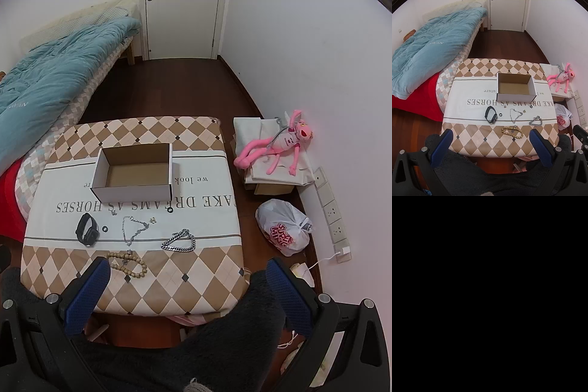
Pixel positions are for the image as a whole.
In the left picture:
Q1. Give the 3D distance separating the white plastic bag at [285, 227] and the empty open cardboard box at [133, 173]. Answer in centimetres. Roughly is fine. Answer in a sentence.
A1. The distance of the white plastic bag at [285, 227] from the empty open cardboard box at [133, 173] is about 63 cm.

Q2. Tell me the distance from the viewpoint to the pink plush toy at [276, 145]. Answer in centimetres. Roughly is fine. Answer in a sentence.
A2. Looking through the camera, the pink plush toy at [276, 145] is about 85 cm away.

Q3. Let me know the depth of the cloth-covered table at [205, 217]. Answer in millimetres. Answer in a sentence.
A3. The cloth-covered table at [205, 217] has a depth from the camera of 421 mm.

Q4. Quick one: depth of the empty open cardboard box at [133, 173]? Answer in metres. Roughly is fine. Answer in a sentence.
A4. In camera coordinates, the empty open cardboard box at [133, 173] has a depth of 0.46 m.

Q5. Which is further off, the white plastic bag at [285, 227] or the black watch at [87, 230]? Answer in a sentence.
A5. When the white plastic bag at [285, 227] and the black watch at [87, 230] are compared by camera distance, the farther is the white plastic bag.

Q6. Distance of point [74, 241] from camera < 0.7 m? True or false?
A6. true

